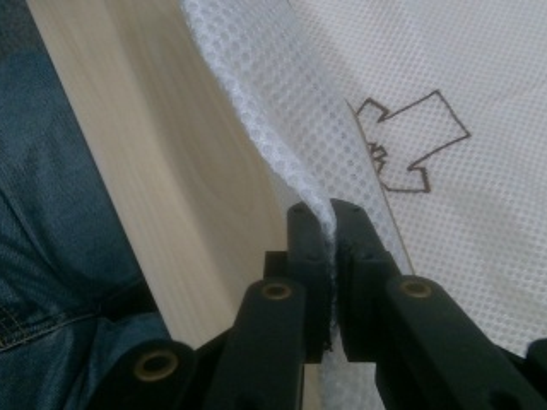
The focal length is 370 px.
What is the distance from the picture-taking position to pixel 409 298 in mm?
67

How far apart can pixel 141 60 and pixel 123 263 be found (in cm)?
15.0

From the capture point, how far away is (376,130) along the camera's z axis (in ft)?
0.68

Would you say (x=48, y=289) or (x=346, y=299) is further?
(x=48, y=289)

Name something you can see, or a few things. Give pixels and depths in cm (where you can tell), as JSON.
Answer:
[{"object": "small black outline drawing", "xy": [411, 142], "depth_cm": 20.5}, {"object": "mesh", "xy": [286, 110]}]

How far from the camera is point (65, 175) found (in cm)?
26.2

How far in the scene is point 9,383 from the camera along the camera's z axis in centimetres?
22.8

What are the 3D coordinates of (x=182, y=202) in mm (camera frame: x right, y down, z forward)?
(-50, -1, 206)

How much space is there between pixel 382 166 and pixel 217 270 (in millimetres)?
105

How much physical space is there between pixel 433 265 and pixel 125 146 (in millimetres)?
181

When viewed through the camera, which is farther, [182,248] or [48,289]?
[48,289]

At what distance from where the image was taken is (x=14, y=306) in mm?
238

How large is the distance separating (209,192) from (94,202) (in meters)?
0.11

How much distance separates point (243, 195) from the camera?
0.671 feet

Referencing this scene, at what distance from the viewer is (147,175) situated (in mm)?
210

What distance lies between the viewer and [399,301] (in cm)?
6.6

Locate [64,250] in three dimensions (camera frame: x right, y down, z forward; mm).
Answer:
(-148, 32, 268)

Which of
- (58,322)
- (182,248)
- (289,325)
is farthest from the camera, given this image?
(58,322)
